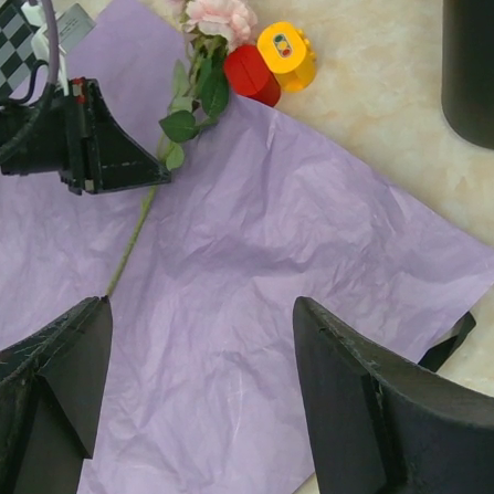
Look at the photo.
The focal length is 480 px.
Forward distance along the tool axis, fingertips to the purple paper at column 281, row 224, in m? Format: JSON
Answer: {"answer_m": 0.182}
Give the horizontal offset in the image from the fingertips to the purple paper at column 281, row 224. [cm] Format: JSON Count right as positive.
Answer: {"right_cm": 6.2}
